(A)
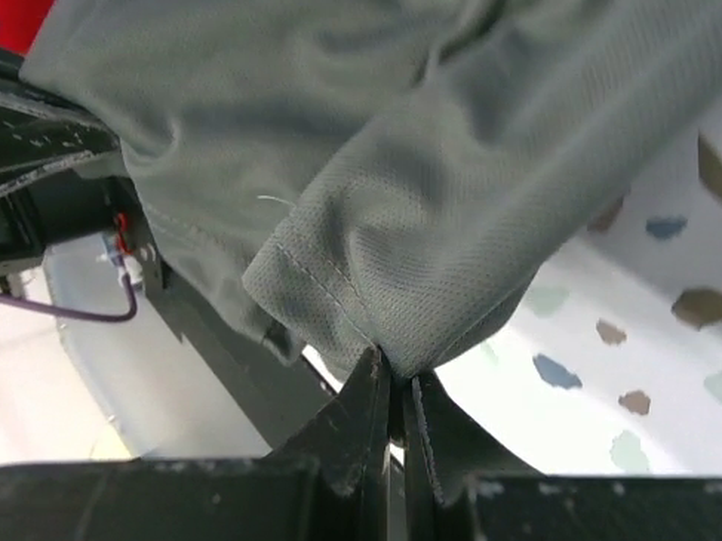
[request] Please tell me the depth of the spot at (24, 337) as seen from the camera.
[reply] Approximately 110.2 in.
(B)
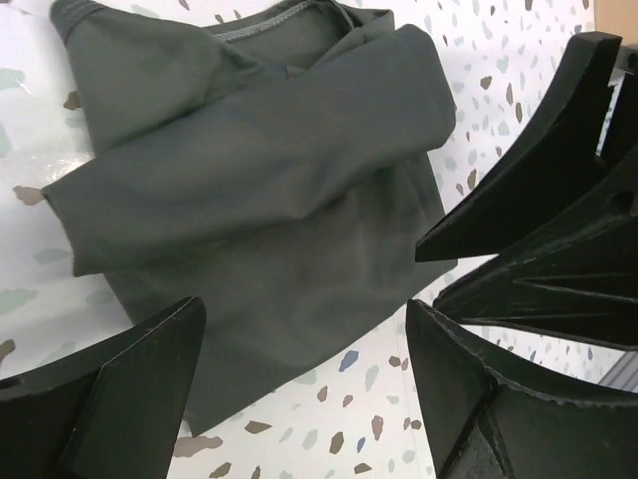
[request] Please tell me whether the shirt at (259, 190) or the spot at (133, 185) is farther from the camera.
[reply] The shirt at (259, 190).
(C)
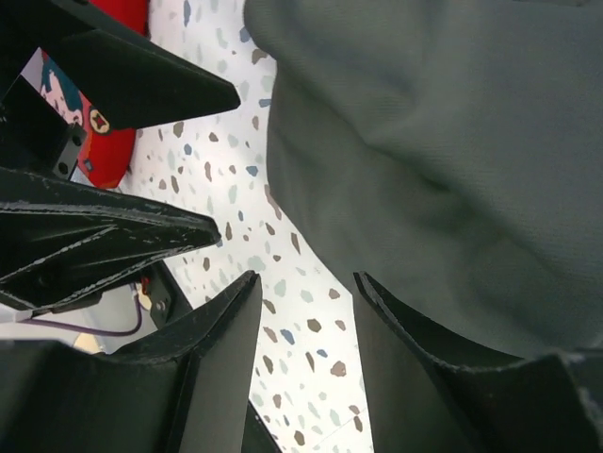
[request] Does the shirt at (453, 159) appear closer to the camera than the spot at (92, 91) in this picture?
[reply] Yes.
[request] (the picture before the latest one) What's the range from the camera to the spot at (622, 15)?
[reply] Approximately 17.9 in.
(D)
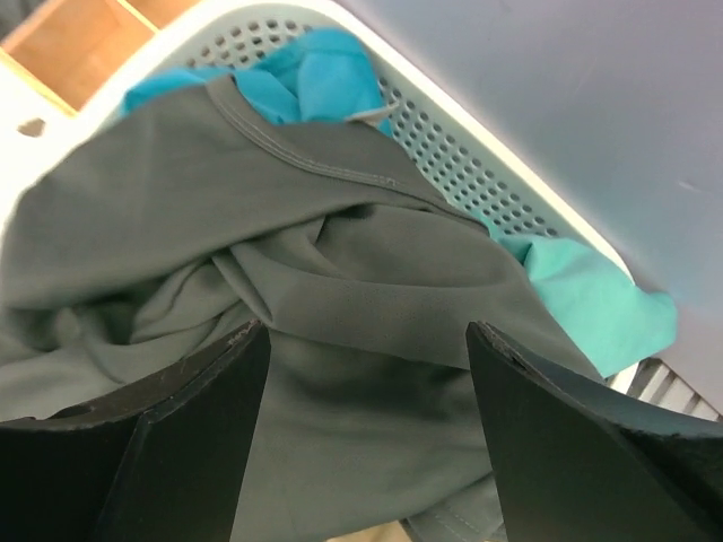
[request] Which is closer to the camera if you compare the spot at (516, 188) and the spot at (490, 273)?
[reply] The spot at (490, 273).
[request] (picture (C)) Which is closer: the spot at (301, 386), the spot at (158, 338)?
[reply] The spot at (158, 338).
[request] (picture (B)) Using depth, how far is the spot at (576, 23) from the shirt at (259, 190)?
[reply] Approximately 18.9 in.
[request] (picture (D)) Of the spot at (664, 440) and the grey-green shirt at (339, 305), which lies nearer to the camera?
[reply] The spot at (664, 440).
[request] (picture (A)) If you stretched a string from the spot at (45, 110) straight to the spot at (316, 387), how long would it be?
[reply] Approximately 8.3 in.
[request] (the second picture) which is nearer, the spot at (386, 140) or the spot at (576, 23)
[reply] The spot at (386, 140).
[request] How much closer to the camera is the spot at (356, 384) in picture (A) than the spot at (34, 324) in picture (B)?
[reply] 2.4 in.
